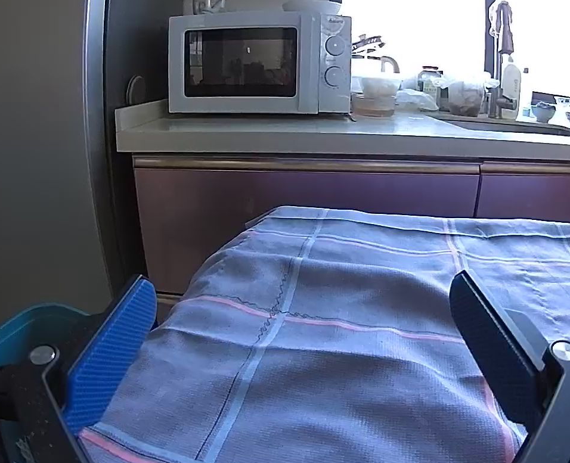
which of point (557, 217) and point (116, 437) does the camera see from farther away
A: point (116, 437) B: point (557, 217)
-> B: point (557, 217)
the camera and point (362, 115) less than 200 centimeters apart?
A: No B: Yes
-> B: Yes
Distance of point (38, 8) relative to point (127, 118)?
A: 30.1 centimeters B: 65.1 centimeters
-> A: 30.1 centimeters
